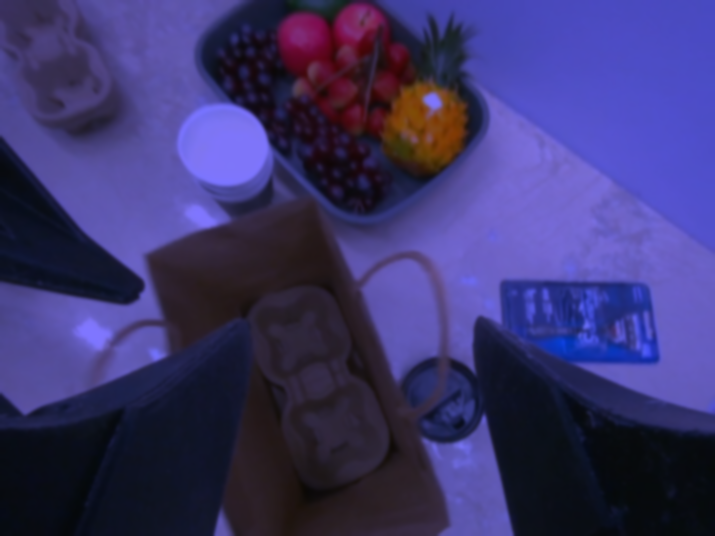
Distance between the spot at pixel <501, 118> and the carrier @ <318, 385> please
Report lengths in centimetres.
44.6 cm
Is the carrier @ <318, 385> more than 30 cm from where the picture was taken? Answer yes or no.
Yes
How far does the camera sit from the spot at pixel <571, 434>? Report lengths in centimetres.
Its depth is about 7.8 cm.
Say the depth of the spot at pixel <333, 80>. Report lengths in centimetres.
I'd say 54.2 cm.
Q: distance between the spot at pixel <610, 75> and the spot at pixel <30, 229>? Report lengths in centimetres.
It's about 57.6 cm.
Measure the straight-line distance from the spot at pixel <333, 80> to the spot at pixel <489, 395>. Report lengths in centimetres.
About 50.3 cm, straight-line.
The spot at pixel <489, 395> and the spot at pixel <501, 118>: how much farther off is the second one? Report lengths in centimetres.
49.6 cm farther.
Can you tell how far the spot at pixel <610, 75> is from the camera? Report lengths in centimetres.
Depth: 50.2 cm.
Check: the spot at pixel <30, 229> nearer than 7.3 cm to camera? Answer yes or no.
No
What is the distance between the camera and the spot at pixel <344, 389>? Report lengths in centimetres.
Maybe 47.9 cm.
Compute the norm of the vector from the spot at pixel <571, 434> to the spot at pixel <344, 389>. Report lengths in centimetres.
~41.7 cm
